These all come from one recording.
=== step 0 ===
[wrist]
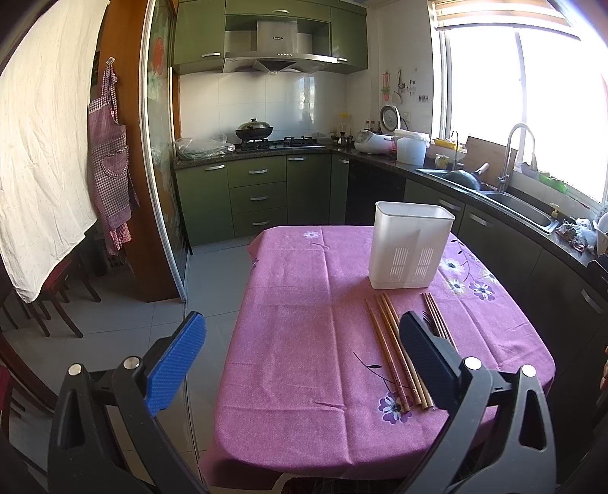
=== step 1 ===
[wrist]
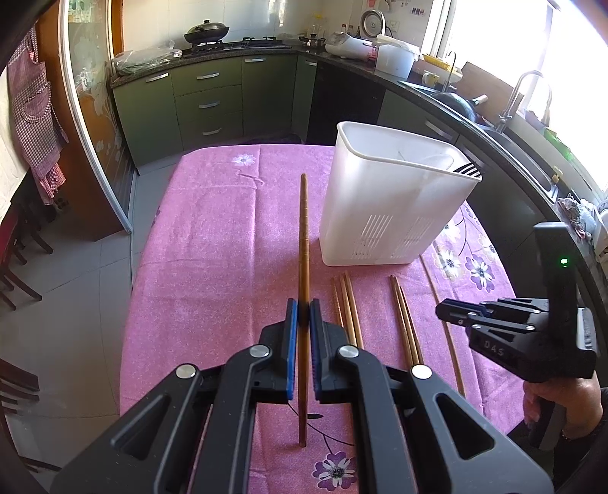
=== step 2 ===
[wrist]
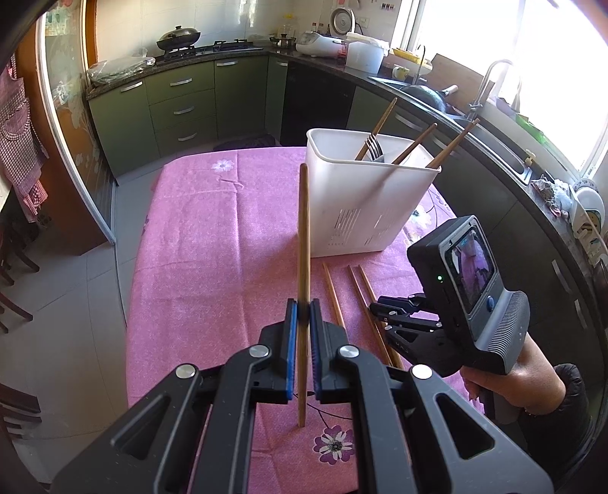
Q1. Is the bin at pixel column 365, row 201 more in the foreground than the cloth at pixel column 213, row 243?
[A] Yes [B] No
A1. [A] Yes

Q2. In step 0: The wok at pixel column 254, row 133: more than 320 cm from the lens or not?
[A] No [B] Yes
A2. [A] No

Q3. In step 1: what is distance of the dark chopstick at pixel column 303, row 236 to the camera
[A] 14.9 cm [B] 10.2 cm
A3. [A] 14.9 cm

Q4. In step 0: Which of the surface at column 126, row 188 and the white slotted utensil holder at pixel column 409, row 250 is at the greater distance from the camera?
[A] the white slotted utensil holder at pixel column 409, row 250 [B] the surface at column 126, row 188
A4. [B] the surface at column 126, row 188

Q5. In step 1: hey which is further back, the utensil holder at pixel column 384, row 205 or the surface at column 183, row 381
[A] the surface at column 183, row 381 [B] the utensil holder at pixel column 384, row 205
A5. [B] the utensil holder at pixel column 384, row 205

